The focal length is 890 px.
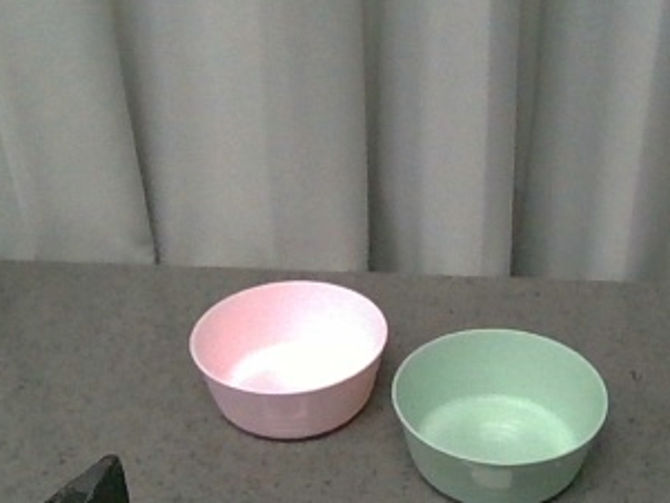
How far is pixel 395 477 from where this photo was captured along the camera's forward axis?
498 mm

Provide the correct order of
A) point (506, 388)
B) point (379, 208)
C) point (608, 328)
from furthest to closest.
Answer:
point (379, 208) > point (608, 328) > point (506, 388)

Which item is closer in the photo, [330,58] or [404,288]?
[330,58]

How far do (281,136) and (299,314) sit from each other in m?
0.140

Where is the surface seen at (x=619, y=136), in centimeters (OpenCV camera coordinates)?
(21.3, -8.5, 65.0)

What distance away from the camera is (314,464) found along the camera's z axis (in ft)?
1.677

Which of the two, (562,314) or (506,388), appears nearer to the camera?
(506,388)

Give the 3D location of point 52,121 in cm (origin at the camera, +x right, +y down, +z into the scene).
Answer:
(-20.8, -9.6, 67.5)

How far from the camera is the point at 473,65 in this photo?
2.042 ft

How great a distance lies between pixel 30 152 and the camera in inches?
27.10

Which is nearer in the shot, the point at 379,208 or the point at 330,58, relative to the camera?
the point at 330,58

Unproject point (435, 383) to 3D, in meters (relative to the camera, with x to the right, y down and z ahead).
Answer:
(0.061, 0.080, 0.532)

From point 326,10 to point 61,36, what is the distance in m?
0.187

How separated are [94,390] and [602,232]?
1.305 feet

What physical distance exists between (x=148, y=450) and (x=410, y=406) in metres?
0.158

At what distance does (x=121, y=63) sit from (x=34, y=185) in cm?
11.9

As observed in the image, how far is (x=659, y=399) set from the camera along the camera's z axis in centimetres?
54.7

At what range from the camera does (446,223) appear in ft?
2.286

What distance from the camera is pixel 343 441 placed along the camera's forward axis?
525 millimetres

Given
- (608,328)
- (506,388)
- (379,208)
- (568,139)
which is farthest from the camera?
(379,208)

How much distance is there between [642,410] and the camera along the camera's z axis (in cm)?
53.7

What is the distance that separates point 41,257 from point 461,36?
38.4 centimetres

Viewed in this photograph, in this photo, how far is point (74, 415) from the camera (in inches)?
22.25
